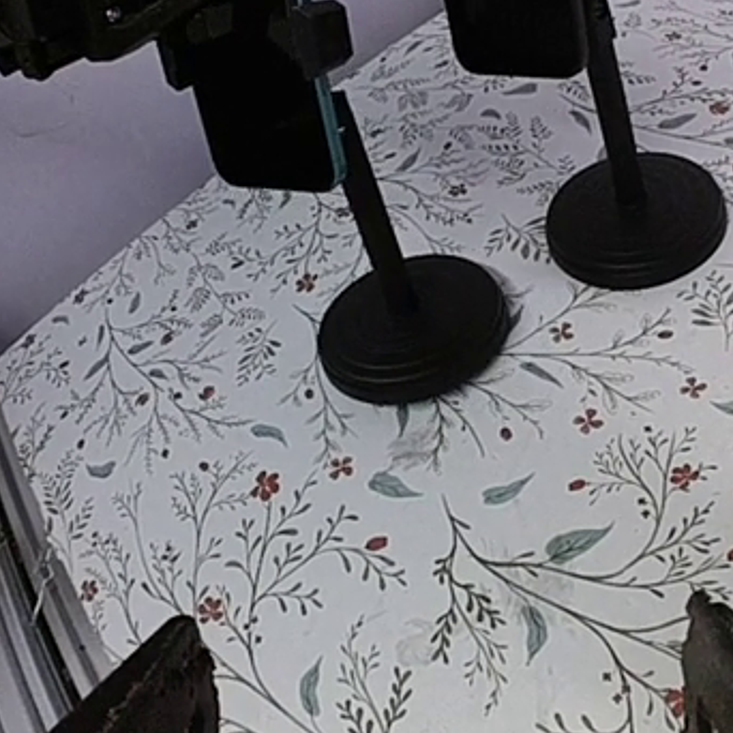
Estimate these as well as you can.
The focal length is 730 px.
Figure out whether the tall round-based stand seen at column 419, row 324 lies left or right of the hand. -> Left.
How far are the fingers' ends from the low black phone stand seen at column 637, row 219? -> 35.3 cm.
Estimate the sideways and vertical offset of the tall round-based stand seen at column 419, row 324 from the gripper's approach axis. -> 1.0 cm to the left / 11.0 cm down.
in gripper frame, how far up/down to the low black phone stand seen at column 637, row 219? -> 5.8 cm down.
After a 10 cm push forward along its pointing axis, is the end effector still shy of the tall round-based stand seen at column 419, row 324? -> Yes.
